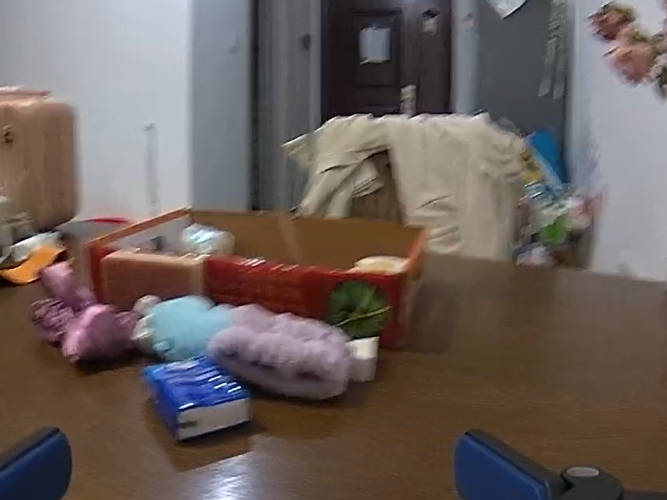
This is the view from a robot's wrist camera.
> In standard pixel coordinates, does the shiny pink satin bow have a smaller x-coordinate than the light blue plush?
Yes
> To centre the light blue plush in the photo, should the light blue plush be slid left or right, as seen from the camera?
Right
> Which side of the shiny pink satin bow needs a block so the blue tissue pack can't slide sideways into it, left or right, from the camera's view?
Right
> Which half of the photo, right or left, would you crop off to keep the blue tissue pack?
Right
